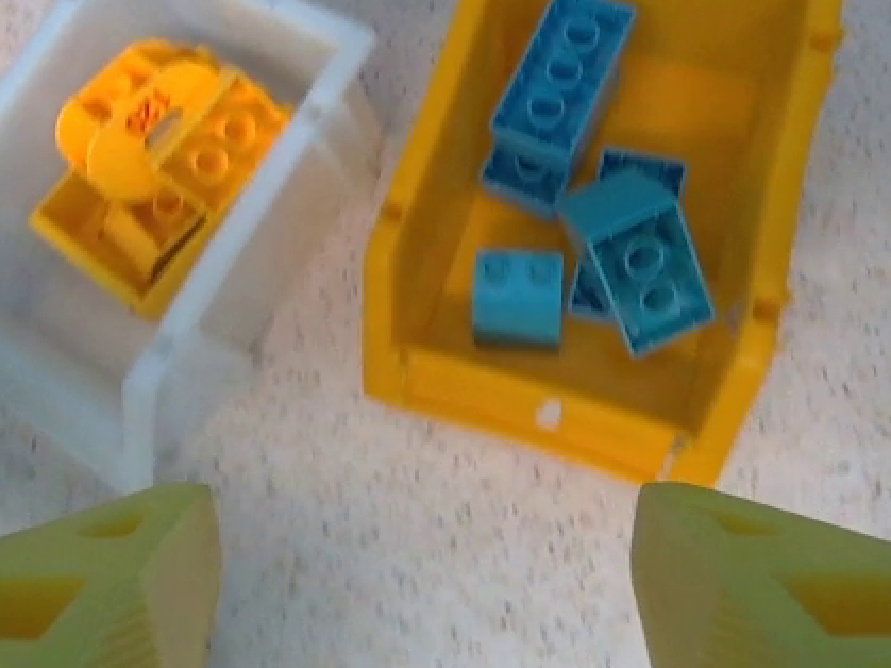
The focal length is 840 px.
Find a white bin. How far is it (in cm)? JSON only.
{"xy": [47, 337], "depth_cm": 34.8}
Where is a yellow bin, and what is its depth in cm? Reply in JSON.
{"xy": [579, 409], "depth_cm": 26.6}
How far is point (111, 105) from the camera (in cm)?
31.4
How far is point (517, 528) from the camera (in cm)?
29.9
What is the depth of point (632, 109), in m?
0.338
